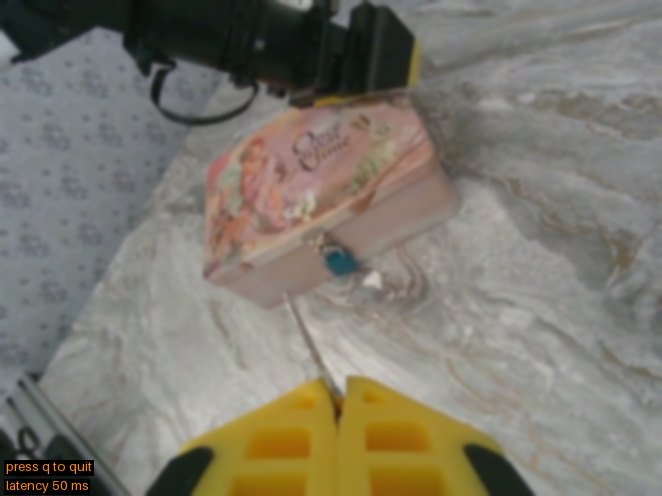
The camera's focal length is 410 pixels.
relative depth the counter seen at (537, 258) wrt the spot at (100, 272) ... -44.1 cm.
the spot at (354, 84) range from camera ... 28.6 cm.
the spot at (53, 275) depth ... 69.9 cm.
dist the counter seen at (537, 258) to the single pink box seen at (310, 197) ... 19.5 cm.
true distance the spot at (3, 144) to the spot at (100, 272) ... 25.7 cm.
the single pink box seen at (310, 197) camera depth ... 36.4 cm.
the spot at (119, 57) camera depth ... 73.1 cm.
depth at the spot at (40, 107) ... 65.1 cm.
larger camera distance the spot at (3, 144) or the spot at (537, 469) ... The spot at (3, 144).
